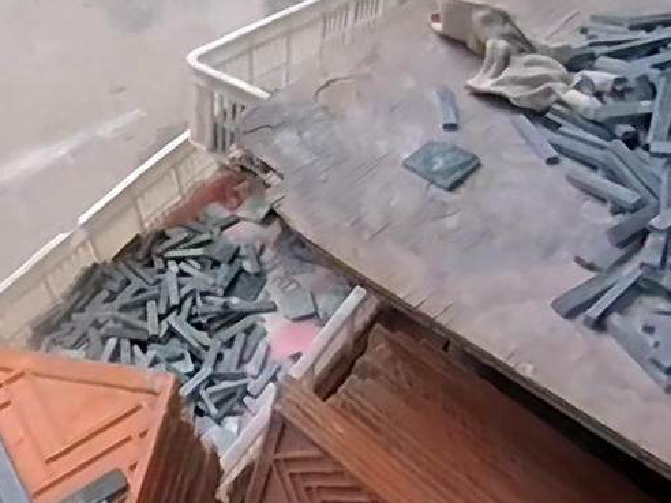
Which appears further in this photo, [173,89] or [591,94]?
[173,89]

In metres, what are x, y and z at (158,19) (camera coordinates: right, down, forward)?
(-0.393, -0.519, 1.705)

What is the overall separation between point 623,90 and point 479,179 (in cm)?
15.7

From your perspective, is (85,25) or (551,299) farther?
(85,25)

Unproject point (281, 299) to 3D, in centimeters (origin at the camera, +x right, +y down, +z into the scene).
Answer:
(-8.1, 7.1, 116.4)

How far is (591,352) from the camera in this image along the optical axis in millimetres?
581

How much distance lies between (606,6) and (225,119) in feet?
1.619

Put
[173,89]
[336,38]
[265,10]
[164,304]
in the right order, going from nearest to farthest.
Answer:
1. [164,304]
2. [336,38]
3. [173,89]
4. [265,10]

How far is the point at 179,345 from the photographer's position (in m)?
1.081

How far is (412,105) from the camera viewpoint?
757 mm

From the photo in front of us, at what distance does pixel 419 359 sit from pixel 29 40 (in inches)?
50.45

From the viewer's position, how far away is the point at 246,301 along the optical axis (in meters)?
1.160

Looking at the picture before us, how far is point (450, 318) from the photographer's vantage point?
593 mm

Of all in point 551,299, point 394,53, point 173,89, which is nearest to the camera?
point 551,299

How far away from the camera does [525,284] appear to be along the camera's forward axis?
0.620m

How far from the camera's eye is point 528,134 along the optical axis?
2.382 feet

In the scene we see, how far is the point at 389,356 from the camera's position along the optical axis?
30.48 inches

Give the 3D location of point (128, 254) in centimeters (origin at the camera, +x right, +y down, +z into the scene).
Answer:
(-32.0, 0.5, 118.8)

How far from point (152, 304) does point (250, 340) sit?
0.499 feet

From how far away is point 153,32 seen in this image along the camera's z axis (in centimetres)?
167.5

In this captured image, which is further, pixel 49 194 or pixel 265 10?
pixel 265 10

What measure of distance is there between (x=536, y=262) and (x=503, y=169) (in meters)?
0.100

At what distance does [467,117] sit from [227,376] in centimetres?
51.2
